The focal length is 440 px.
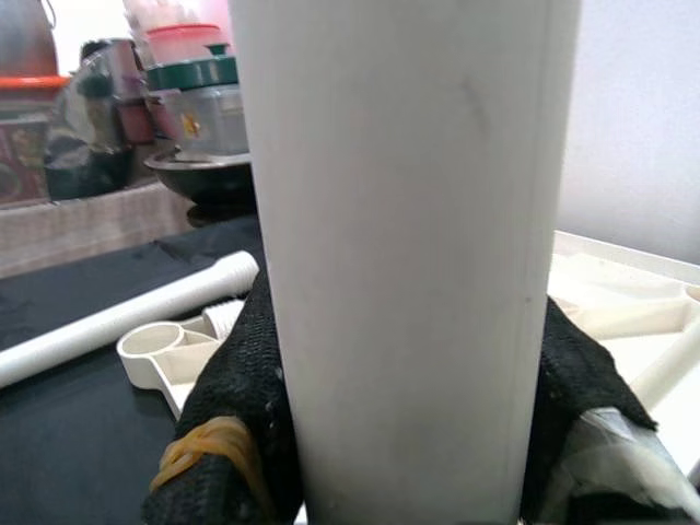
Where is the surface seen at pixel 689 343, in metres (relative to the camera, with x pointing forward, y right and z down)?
(0.328, 0.253, 0.068)

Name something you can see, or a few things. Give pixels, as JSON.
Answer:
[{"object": "lidded container", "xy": [202, 104]}]

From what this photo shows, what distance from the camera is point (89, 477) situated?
289 mm

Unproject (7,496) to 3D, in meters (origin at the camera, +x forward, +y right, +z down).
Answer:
(0.280, -0.221, 0.156)

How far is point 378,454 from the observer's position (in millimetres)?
56

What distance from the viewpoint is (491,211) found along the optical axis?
0.177 feet

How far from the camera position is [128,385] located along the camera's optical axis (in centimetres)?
36.5

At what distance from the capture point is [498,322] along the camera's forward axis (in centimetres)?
5.4

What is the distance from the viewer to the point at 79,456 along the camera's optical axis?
0.304 meters

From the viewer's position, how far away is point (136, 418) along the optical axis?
1.090ft

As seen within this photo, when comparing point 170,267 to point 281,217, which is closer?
point 281,217

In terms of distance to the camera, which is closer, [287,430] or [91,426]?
[287,430]

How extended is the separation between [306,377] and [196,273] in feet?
1.429

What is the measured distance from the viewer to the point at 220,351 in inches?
2.61

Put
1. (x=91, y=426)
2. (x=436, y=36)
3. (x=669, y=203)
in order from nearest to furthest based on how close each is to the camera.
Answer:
(x=436, y=36), (x=91, y=426), (x=669, y=203)

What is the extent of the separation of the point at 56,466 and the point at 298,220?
0.346 m

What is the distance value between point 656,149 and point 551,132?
566mm

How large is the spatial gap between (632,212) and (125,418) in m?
0.589
